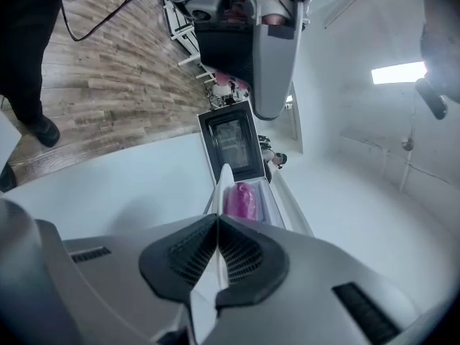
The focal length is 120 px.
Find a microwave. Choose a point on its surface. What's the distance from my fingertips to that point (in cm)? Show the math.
Where the fingertips would meet: pixel (212, 213), depth ≈ 10.7 cm
Microwave: pixel (228, 129), depth ≈ 53.8 cm
Forward = object depth − fingertip depth = 53.8 − 10.7 = 43.1 cm
Right of the fingertips ≈ 4.4 cm
Down from the fingertips ≈ -17.6 cm
Total distance = √(forward² + right² + down²) = √(43.1² + 4.4² + (-17.6)²) = 46.8 cm
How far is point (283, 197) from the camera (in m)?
1.81
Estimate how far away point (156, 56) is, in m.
1.41
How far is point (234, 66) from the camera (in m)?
0.10
